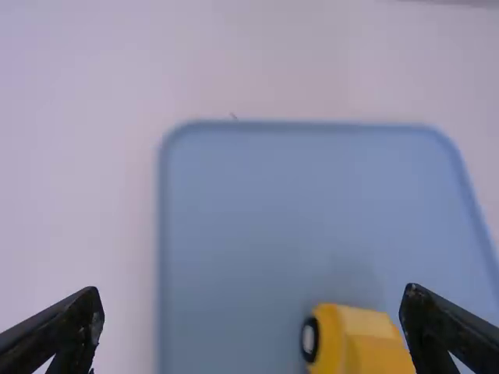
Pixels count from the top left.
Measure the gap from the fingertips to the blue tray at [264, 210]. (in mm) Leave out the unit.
145

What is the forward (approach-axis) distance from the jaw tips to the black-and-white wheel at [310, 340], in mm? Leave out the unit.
62

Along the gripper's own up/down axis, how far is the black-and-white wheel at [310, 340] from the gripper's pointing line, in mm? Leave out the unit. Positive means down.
97

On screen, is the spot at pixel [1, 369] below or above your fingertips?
below

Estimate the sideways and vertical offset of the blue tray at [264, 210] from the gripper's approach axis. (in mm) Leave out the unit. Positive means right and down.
[10, 45]

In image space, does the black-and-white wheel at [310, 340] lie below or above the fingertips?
below

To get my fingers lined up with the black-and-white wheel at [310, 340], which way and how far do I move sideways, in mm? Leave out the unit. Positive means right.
37

